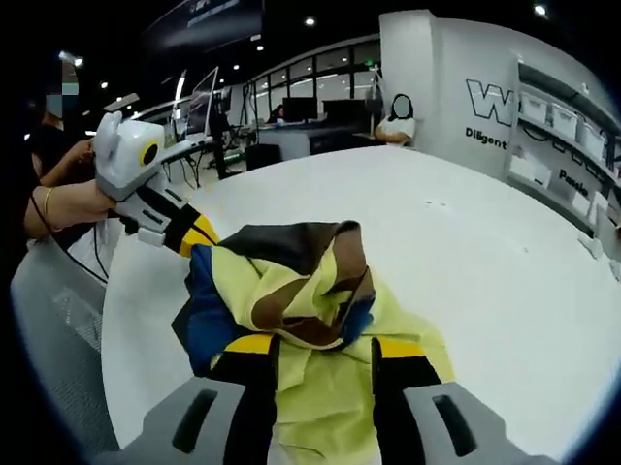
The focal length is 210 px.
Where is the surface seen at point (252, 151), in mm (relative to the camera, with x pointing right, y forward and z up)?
(-906, 2389, 1192)

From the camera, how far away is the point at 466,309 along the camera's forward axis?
0.555ft

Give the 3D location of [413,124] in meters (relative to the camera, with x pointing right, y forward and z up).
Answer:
(0.917, 1.654, 1.182)

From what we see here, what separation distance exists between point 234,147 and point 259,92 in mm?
2288

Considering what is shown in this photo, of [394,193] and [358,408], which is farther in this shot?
[394,193]

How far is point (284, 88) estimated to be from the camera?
12.839 ft

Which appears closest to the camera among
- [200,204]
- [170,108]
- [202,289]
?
[202,289]

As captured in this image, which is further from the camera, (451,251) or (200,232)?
(451,251)

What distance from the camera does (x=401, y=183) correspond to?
1.522 feet

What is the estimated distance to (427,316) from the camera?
16.9 cm

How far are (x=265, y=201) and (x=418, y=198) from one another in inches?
12.51

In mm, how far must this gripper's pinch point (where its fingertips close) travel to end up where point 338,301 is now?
16

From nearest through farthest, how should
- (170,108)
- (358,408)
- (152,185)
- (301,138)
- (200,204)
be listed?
(358,408) < (152,185) < (200,204) < (301,138) < (170,108)

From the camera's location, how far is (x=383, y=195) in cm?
40.3

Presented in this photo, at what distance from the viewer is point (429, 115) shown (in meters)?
1.737

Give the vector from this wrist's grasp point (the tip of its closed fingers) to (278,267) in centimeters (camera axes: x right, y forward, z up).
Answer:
(-4.0, 0.5, 3.8)

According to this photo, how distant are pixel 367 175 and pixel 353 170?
0.055 m

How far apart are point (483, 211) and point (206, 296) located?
0.516 meters

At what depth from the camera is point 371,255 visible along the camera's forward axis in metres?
0.248

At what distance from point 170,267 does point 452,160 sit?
2.702 m

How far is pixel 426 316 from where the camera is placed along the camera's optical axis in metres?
0.169

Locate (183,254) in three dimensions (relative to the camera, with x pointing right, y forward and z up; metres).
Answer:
(-0.144, 0.179, -0.012)

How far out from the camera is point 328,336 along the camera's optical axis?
0.113m

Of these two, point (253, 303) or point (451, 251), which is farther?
point (451, 251)

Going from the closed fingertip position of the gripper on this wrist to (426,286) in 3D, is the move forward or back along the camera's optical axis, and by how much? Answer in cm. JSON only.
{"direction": "forward", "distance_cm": 7.4}

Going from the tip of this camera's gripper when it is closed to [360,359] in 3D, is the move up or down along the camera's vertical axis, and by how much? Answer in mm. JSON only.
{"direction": "down", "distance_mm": 28}

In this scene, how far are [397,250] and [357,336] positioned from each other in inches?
6.00
